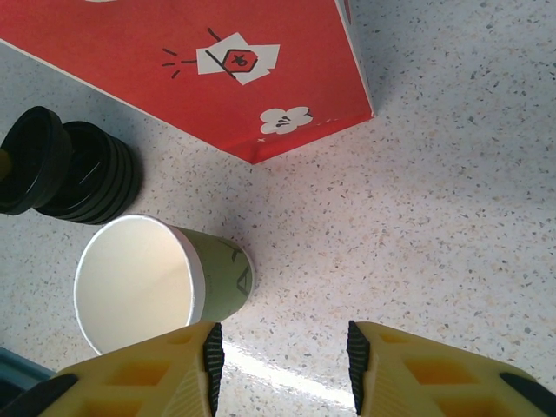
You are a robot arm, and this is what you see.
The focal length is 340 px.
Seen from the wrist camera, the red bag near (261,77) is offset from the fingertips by 1.1 cm to the left.
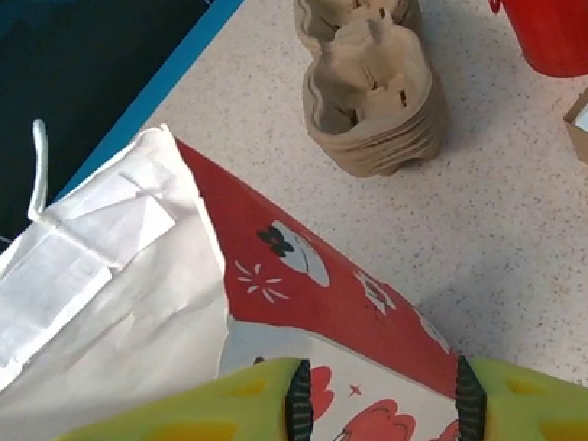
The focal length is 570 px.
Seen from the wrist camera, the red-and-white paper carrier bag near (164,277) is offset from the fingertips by 11.5 cm to the left.
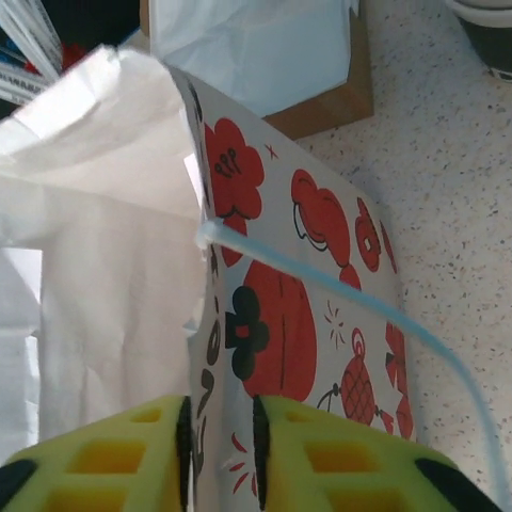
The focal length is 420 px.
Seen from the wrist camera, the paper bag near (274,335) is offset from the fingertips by 2.0 cm to the right.
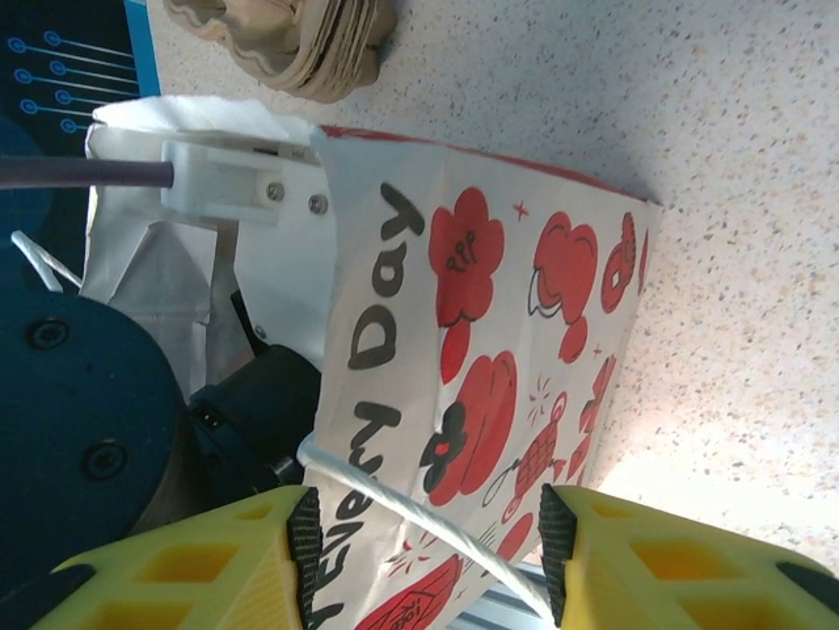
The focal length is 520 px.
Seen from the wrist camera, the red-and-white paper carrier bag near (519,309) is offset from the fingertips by 3.3 cm to the right.
